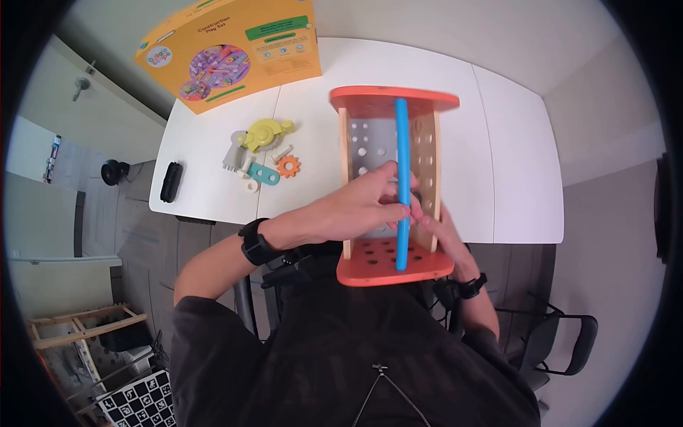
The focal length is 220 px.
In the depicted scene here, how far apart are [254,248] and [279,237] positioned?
0.04m

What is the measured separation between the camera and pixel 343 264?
0.32 m

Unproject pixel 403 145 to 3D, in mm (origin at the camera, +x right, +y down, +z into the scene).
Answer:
(79, -76, 250)

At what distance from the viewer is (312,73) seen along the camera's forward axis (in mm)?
513

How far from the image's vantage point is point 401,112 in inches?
9.53

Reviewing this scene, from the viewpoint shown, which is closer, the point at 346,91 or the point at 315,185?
the point at 346,91

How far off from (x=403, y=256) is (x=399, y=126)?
169mm

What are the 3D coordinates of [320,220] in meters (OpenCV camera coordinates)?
(-0.018, 0.013, 0.220)

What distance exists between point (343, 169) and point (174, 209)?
517 mm

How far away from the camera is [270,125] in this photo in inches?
18.43

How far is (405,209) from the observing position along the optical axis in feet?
0.83

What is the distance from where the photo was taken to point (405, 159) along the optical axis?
0.832 feet

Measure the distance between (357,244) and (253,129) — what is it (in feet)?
1.16

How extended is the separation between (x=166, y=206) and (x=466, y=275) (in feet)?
2.51

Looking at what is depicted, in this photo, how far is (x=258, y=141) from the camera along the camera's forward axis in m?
0.47

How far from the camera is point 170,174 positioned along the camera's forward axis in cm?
49.1

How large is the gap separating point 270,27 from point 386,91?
32.1 cm

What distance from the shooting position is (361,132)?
37.6 cm

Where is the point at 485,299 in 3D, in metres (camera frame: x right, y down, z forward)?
(0.287, 0.176, 0.327)
